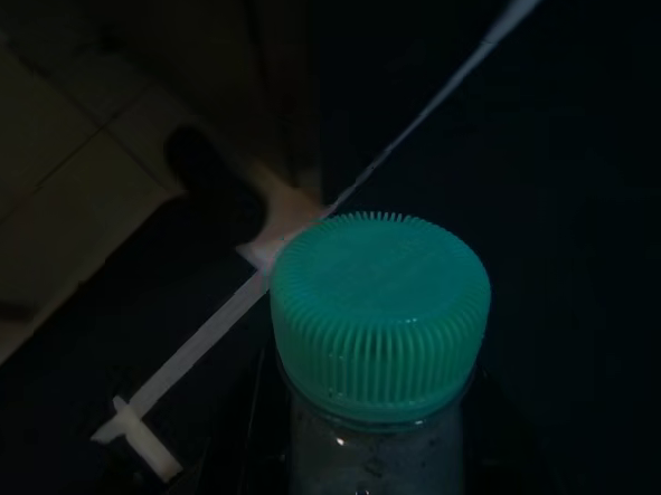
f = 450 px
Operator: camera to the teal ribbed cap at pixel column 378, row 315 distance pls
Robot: 6.5 cm
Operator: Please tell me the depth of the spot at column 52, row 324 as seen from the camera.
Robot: 54.1 cm
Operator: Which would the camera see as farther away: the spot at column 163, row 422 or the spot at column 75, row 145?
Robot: the spot at column 75, row 145
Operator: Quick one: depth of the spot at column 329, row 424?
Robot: 6.9 cm
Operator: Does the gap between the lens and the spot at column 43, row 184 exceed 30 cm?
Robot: yep
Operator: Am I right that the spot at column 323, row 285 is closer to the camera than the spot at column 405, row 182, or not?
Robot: yep
